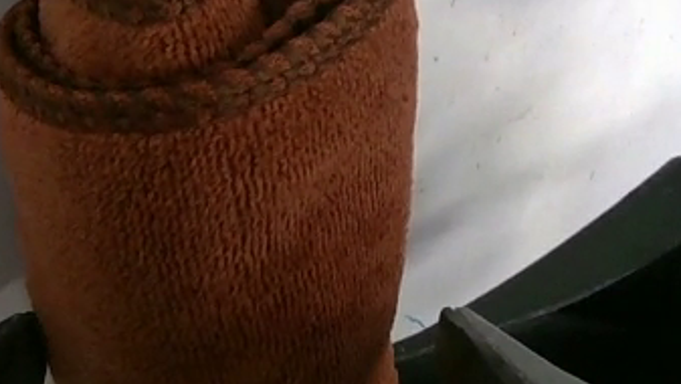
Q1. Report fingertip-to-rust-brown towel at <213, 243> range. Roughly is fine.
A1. Roughly 4cm.

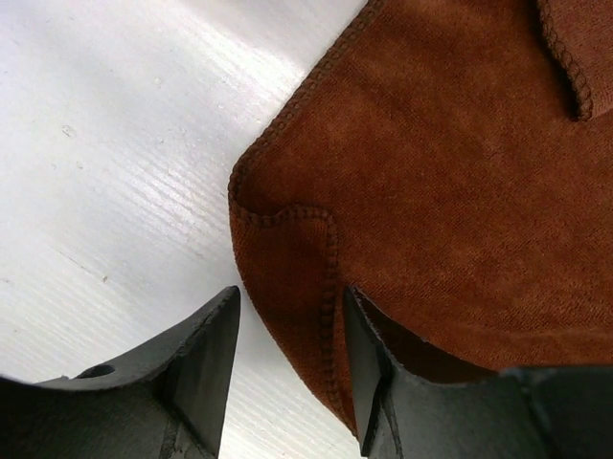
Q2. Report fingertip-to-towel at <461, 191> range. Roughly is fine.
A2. Roughly 8cm.

